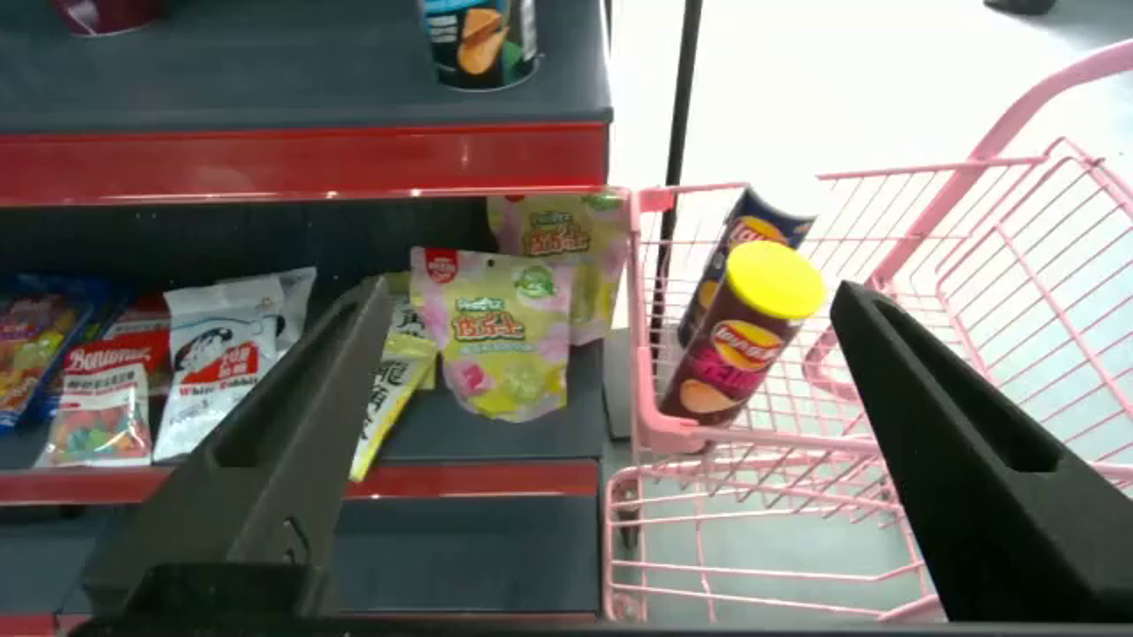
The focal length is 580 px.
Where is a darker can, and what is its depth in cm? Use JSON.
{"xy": [482, 29], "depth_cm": 31.5}
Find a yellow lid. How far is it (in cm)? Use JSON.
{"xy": [772, 276], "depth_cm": 39.4}
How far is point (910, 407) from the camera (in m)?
0.09
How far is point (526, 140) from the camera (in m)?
0.33
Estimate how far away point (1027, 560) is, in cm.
6.8
